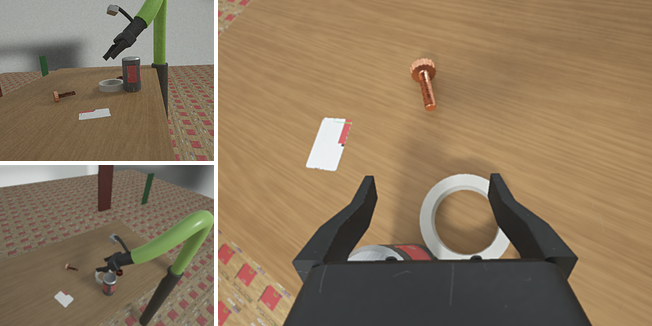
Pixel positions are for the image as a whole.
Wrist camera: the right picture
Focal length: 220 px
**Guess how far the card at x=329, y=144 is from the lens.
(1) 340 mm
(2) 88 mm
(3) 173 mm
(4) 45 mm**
1

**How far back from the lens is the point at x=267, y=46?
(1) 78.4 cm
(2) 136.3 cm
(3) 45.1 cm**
3

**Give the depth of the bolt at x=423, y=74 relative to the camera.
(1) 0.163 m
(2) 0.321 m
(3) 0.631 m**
2

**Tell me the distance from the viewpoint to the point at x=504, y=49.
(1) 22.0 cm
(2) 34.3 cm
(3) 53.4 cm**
2

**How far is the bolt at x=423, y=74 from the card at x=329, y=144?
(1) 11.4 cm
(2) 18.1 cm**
2

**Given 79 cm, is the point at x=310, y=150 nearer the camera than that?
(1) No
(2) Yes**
2

